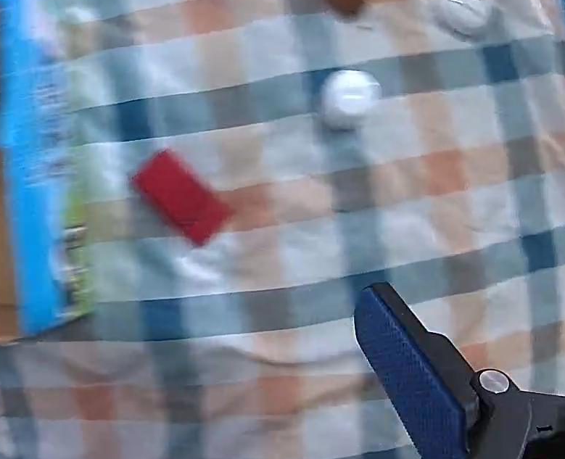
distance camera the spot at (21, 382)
30.8 cm.
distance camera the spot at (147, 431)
31.4 cm.
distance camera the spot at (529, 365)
31.7 cm.
